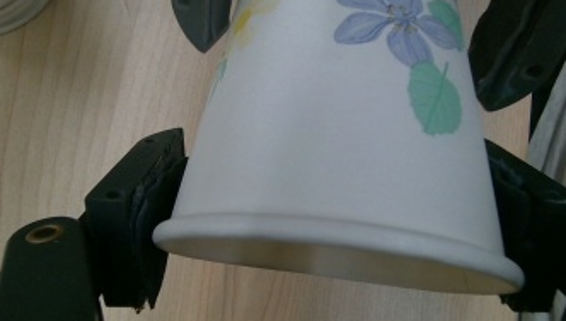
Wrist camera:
I need the depth offset of the spot at pixel (553, 77) relative to the spot at pixel (502, 67), please. A rough figure will do.
Answer:
5 inches
Depth estimate for the spot at pixel (251, 275), please. A rough figure will do.
Answer:
6 inches
Which one is less deep in the scene, the spot at pixel (207, 0) or the spot at pixel (116, 113)?
Answer:
the spot at pixel (207, 0)
How far off is the spot at pixel (251, 275) from the spot at pixel (116, 113)? A rough figure will do.
Answer:
4 inches
How far does the camera sit from the spot at pixel (532, 111)? A rough figure will do.
Answer:
8 inches
How far off is the spot at pixel (174, 2) from whoever took this picture? A rough figure will do.
Answer:
3 inches
Work out how far the spot at pixel (502, 67) is from the spot at pixel (207, 0). A rough figure will do.
Answer:
3 inches
Kindly provide the distance between the spot at pixel (174, 2) and the spot at pixel (532, 111). A rough figure will do.
Answer:
8 inches
